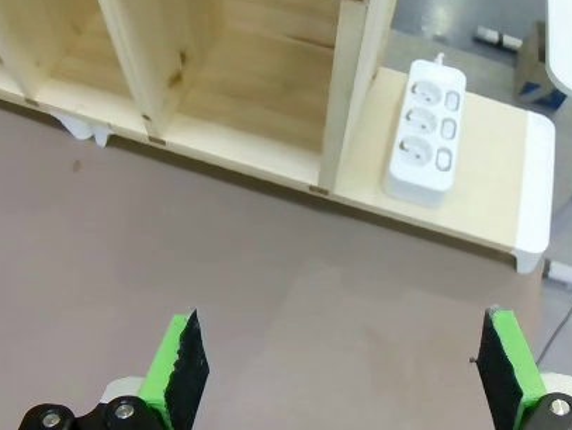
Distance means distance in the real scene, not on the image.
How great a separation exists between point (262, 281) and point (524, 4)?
2.091 m

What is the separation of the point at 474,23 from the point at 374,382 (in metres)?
1.871

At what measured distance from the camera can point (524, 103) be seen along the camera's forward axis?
1.749 meters

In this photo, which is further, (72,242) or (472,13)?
(472,13)

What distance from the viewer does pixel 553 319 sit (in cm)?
140.8

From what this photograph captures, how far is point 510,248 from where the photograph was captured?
1.702ft

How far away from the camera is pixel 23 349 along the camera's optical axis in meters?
0.515

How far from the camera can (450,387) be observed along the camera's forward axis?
19.78 inches

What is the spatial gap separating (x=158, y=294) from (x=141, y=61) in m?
0.250

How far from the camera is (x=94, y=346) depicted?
1.707ft

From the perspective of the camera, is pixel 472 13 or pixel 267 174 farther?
pixel 472 13

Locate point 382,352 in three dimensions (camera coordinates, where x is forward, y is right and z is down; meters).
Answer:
(0.521, 0.100, 0.146)

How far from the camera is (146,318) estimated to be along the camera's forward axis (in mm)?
536

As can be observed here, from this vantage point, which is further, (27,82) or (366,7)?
(27,82)

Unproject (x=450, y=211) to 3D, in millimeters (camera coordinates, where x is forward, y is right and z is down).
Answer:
(535, 178, -3)

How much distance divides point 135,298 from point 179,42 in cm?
27.9

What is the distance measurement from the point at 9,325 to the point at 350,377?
1.278ft

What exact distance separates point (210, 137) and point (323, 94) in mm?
139

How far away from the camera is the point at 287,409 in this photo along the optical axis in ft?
1.628

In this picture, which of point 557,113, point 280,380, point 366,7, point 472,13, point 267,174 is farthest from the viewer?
point 472,13

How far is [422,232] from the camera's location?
578 mm

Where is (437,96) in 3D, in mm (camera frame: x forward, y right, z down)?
(556, 173, -136)

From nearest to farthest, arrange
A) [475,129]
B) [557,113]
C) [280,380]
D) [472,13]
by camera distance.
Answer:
1. [280,380]
2. [475,129]
3. [557,113]
4. [472,13]
